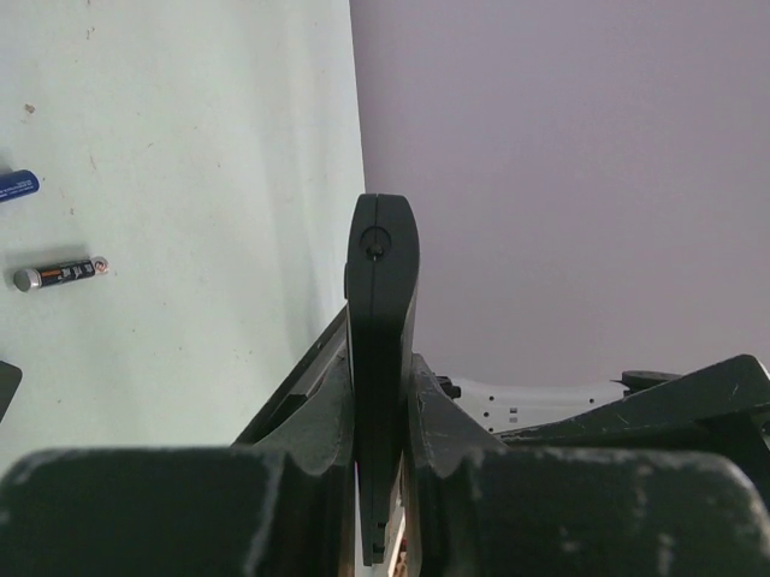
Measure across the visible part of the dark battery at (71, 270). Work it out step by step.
Actual size ≈ 4.1 cm
Opposite edges: (14, 282), (107, 263)
Size in the image = √((107 - 14)² + (282 - 263)²) = 95 px
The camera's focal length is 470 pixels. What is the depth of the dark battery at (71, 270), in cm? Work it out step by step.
Depth = focal length · actual size / size in the image = 470 · 4.1 / 95 = 20.3 cm
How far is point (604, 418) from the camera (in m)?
0.195
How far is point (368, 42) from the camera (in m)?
0.703
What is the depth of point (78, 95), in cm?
22.8
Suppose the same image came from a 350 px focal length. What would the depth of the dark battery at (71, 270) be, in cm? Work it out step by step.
Depth = focal length · actual size / size in the image = 350 · 4.1 / 95 = 15.1 cm
